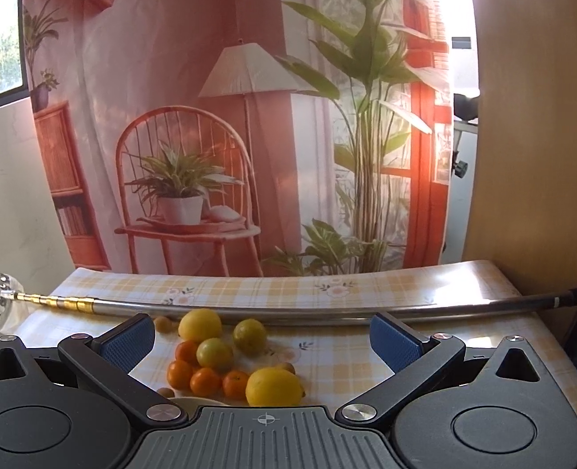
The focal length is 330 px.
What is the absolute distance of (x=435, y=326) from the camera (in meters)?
0.44

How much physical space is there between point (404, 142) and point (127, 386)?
77.3cm

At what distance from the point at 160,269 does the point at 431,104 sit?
2.963ft

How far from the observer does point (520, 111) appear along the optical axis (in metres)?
0.46

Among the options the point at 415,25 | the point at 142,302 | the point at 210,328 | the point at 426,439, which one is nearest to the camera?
the point at 426,439

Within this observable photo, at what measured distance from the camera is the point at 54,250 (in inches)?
46.16

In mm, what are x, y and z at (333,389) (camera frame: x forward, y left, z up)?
(369, -57, -186)

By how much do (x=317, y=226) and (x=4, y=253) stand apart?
4.261 ft

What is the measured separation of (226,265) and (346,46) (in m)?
0.67

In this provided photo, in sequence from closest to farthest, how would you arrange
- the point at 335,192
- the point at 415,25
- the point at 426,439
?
the point at 426,439
the point at 415,25
the point at 335,192

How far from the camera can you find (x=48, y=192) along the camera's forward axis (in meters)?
1.09

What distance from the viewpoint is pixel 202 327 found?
427 mm

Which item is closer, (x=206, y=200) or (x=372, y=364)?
(x=372, y=364)

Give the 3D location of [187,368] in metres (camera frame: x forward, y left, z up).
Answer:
(0.376, 0.123, -0.166)

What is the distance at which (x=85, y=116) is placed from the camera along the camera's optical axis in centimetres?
78.9

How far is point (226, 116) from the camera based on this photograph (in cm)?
75.9

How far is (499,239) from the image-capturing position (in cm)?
58.3

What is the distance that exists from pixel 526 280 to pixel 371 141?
0.47 m

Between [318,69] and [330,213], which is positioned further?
[330,213]

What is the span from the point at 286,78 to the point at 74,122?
0.64 meters

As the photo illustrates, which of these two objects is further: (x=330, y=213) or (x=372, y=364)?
(x=330, y=213)

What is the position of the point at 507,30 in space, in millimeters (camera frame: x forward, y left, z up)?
(416, -404, 365)

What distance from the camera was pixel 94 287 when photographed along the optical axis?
1.967 feet
